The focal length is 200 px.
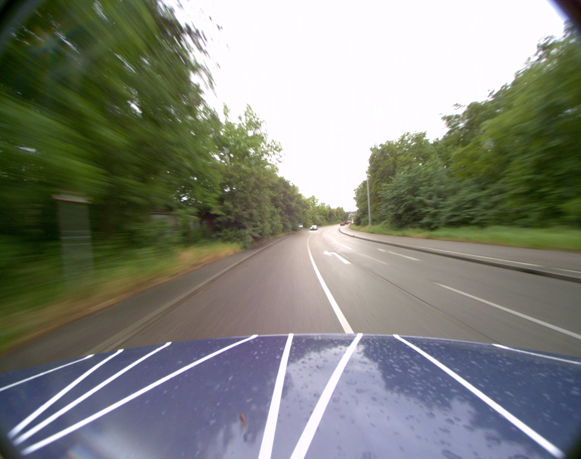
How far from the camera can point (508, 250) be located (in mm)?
8923

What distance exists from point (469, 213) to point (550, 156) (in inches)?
201

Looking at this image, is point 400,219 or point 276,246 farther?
point 400,219

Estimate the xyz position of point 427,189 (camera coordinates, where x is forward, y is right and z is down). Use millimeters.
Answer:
(22904, 15210, -4718)

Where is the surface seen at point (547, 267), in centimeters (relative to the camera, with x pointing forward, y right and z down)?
(617, 774, 108)

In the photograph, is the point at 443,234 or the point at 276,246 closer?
the point at 443,234

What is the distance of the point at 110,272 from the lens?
5285 millimetres

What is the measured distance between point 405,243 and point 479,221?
549cm

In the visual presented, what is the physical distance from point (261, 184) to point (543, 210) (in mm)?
16718

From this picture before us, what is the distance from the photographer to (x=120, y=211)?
25.3 ft

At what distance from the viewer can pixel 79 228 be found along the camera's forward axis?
5550 mm

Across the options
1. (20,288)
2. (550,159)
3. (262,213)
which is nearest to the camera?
(20,288)

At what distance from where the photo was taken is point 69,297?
353 cm

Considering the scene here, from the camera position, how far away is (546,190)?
10947 millimetres

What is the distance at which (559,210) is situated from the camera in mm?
11117

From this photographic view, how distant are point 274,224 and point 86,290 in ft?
74.1

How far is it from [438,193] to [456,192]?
4.18ft

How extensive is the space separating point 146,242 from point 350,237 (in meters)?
23.9

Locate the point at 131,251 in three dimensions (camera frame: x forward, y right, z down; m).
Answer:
(6.46, -5.08, 0.63)

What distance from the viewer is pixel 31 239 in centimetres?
586

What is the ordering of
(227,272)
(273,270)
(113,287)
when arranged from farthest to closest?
(273,270) > (227,272) > (113,287)

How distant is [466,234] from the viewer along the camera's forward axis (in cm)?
1325

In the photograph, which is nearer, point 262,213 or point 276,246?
point 276,246
